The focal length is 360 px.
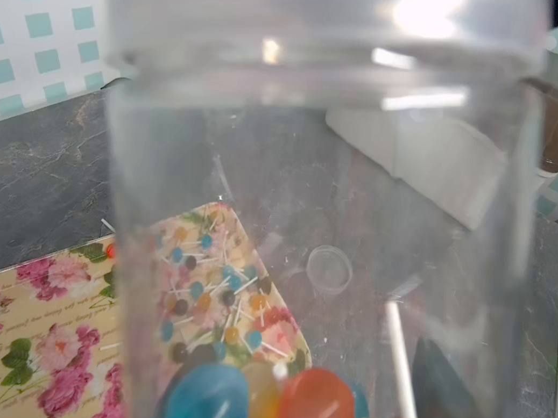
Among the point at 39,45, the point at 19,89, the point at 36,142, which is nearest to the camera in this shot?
the point at 36,142

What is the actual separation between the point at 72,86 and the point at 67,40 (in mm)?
116

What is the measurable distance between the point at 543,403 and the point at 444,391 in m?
0.42

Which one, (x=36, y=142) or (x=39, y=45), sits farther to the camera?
(x=39, y=45)

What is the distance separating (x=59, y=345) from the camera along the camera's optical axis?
33.6cm

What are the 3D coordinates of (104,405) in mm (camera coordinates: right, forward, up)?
(-135, 318, -141)

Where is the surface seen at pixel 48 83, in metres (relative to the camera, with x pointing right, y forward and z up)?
(-0.325, 0.528, 0.171)

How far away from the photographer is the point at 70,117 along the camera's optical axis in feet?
1.63

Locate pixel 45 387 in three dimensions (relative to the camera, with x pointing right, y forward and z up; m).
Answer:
(-0.180, 0.318, -0.127)

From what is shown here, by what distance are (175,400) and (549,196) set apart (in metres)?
0.74

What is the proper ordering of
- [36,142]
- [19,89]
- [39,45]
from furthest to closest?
[39,45] > [19,89] > [36,142]

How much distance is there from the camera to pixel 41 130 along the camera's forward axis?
0.47 m

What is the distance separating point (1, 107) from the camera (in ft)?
1.60

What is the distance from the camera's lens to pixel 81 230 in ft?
1.32

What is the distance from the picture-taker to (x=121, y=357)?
33.5cm

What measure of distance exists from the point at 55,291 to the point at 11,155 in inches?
7.45

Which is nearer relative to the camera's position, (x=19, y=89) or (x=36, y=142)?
(x=36, y=142)

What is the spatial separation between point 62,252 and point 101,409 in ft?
0.48

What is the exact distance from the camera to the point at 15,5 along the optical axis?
0.51m

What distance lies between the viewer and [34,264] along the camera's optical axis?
37.0cm

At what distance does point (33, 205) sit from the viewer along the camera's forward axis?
0.41 metres

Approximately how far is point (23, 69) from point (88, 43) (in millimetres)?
107
